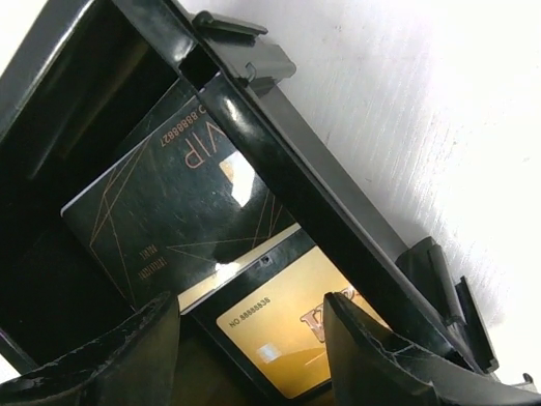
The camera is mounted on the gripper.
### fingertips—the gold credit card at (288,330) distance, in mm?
38

